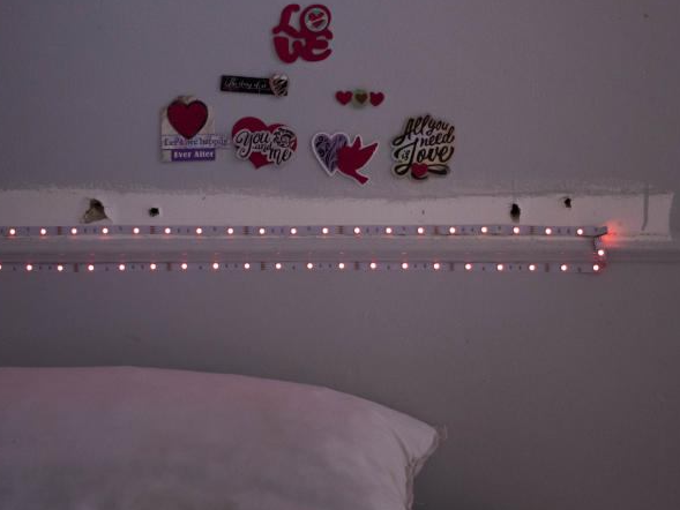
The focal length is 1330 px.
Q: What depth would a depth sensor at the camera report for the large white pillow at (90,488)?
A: 1.3 metres
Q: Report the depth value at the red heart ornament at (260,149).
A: 1.6 metres
